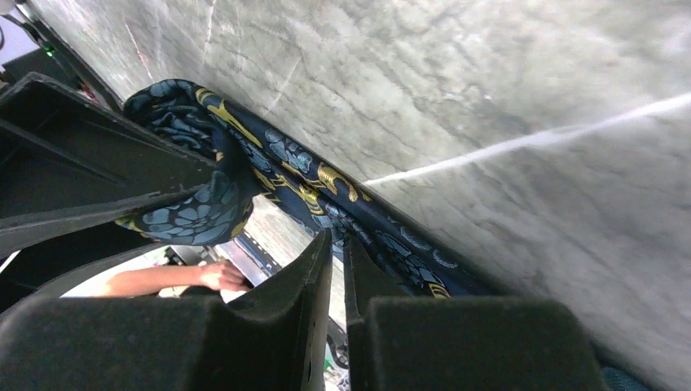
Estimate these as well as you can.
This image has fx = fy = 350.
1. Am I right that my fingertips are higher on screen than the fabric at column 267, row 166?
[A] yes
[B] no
B
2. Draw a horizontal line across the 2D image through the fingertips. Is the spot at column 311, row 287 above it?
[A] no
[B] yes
A
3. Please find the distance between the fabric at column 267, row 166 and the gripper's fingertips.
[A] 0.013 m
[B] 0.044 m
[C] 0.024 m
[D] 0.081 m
B
